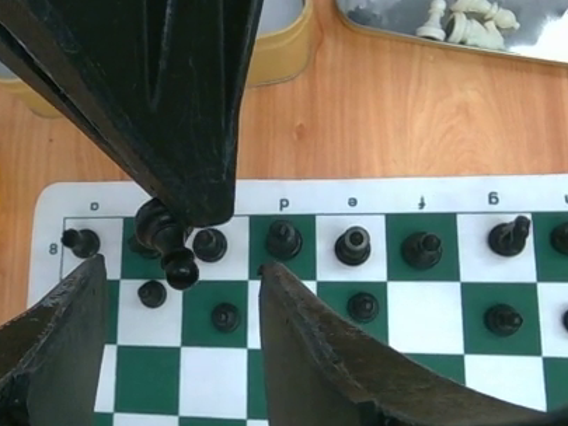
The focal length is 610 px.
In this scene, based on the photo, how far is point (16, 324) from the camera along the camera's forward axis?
95 mm

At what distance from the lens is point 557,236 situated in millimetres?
335

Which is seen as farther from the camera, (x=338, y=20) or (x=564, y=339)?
(x=338, y=20)

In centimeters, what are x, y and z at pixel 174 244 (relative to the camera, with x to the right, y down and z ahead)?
(-2.7, 0.8, 14.7)

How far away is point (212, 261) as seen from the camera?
0.34m

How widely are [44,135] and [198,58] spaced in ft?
0.86

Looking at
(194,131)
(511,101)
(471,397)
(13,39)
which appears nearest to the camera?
(471,397)

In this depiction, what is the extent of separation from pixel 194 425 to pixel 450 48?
0.25 meters

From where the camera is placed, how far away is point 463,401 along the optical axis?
7.5 cm

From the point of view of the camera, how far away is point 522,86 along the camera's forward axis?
14.01 inches

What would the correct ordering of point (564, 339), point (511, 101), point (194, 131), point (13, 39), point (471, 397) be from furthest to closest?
point (511, 101) → point (564, 339) → point (194, 131) → point (13, 39) → point (471, 397)

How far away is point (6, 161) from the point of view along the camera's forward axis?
360mm

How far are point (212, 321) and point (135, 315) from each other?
45 mm

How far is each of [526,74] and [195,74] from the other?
0.27 m

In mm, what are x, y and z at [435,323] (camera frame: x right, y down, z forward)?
(77, 57, 332)

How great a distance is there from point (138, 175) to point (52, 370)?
69mm

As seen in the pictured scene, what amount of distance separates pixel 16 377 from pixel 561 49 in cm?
35.4

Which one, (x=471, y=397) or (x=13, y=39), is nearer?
(x=471, y=397)

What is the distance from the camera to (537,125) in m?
0.35

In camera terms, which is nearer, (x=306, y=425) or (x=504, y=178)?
(x=306, y=425)

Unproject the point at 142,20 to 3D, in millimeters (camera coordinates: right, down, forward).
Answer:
(-30, -41, 125)

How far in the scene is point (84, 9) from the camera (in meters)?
0.12

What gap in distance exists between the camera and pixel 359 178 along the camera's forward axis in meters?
0.35
